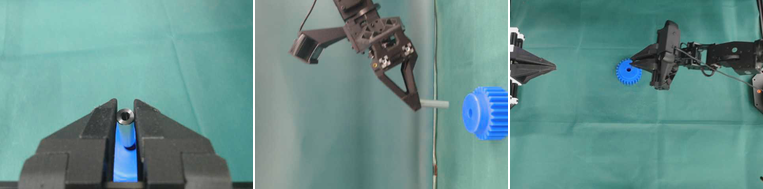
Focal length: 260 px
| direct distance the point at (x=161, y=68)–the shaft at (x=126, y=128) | 19.9 cm |
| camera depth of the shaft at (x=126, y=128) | 15.4 cm |
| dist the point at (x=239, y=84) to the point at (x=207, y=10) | 13.6 cm |
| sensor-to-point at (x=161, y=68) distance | 33.8 cm |
